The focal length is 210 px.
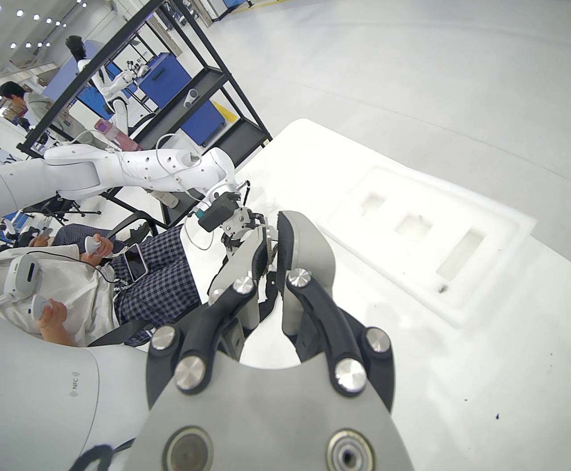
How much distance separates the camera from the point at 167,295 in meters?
0.73

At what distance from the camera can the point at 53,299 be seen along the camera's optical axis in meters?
0.64

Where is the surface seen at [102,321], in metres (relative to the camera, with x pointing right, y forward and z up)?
(-0.628, 0.721, -0.338)

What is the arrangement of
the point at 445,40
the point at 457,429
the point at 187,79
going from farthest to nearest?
the point at 187,79 → the point at 445,40 → the point at 457,429

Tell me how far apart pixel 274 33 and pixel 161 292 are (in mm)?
3644

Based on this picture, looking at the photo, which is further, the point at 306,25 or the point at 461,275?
the point at 306,25

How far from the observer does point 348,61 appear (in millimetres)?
1742

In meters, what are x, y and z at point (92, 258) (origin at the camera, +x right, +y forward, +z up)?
(-0.752, 0.822, -0.132)

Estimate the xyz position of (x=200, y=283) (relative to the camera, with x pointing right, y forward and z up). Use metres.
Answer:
(-0.225, 0.602, -0.164)

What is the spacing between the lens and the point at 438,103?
1160 millimetres

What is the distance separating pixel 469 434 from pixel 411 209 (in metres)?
0.35

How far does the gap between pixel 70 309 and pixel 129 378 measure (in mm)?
498

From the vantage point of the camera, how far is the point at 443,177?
976 millimetres

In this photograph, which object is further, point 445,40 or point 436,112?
point 445,40

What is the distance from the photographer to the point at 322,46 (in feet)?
6.77

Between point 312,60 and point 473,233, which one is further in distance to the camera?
point 312,60

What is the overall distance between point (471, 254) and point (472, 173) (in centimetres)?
88.2

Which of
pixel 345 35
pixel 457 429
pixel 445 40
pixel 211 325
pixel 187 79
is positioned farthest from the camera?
pixel 345 35

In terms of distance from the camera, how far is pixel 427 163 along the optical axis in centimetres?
104.5

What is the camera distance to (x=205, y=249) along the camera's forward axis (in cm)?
65.6

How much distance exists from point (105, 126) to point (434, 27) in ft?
7.59

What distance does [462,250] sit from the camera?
0.33m

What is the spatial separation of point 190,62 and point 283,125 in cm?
301.0
